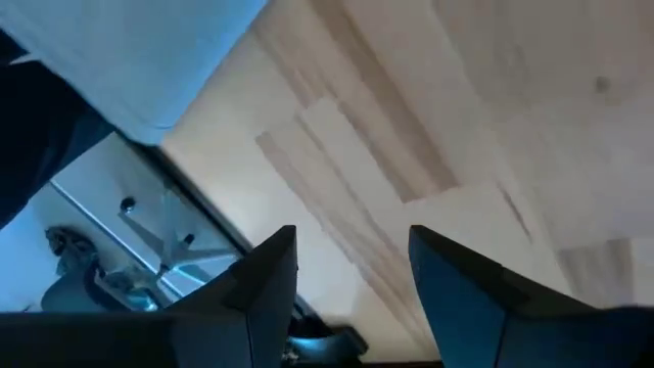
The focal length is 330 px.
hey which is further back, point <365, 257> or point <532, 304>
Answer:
point <365, 257>
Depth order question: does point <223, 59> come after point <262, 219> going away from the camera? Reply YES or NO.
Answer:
NO
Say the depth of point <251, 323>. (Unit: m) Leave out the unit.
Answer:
0.059
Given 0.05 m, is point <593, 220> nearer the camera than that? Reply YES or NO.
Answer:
NO
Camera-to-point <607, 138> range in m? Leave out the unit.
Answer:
0.103
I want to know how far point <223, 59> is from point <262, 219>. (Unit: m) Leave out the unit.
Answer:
0.084
